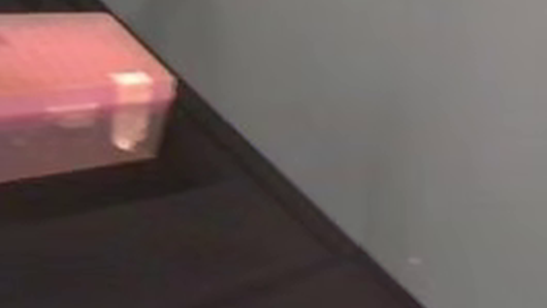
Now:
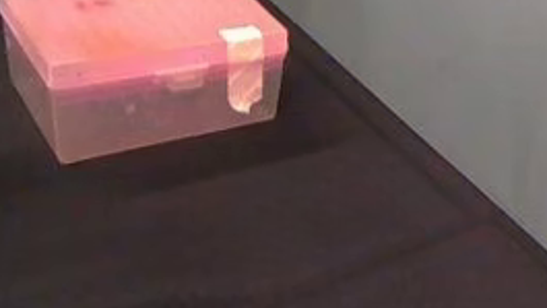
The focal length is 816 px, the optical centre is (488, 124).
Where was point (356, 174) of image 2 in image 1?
[230, 212]
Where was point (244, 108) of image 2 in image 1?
[127, 146]
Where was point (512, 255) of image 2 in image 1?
[370, 288]
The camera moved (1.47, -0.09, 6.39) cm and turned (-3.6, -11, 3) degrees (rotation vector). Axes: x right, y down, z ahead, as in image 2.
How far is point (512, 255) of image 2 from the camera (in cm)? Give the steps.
Same point in image 1: (370, 288)
Lens distortion: small
With the camera's turn undone = (370, 288) rotated by (3.6, 11, -3) degrees = (535, 236)
Parallax in x = 535 - 512 = 23 px
Pixels from centre = 535 - 488 = 47 px
Depth = (focal length * move right - pixels from centre * move ahead) / parallax = (816 * 1.47 - 47 * 6.39) / 23 = (1199.52 - 300.33) / 23 = 899.19 / 23 = 39.1 cm
